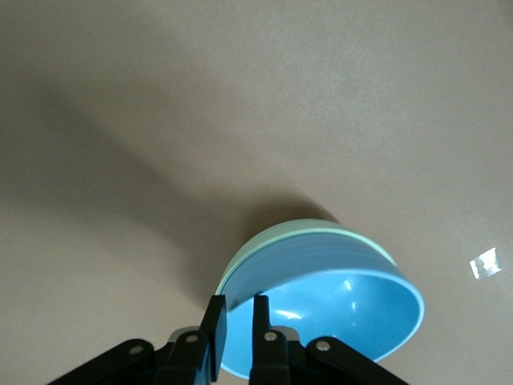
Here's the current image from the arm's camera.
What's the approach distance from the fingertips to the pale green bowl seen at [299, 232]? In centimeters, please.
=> 2.5 centimeters forward.
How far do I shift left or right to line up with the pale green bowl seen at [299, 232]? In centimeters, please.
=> 3.4 centimeters right, approximately.
